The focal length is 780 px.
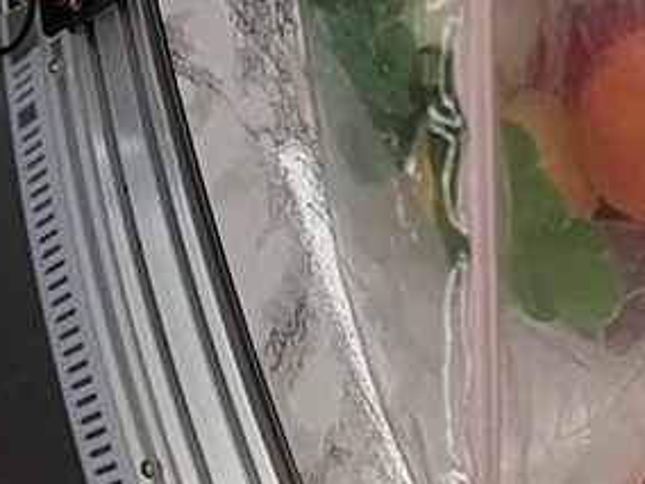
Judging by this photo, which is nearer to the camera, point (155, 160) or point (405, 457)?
point (405, 457)

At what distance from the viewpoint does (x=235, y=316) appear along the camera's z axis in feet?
1.39

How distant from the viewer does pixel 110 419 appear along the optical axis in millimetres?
447

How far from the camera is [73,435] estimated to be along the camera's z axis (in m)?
0.46

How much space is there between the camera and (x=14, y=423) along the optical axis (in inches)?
18.90

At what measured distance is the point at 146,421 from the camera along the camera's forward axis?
43.6 centimetres

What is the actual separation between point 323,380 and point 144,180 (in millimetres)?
167

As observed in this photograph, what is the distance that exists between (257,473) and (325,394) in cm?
5.8

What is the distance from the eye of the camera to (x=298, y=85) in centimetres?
43.4

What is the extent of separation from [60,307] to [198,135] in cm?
14.2

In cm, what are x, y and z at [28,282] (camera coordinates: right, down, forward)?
(-19.4, 2.9, 49.4)

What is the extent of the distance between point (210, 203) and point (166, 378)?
0.332 ft

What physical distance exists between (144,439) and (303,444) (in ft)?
0.33

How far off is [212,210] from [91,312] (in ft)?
0.34

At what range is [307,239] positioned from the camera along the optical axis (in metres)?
0.41

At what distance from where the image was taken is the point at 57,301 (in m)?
0.48

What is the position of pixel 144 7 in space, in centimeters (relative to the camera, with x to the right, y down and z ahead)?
(-12.2, -15.1, 49.8)

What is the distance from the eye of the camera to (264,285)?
419mm

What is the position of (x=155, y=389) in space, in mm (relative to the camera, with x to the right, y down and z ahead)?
(-96, 84, 437)

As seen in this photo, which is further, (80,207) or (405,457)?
(80,207)
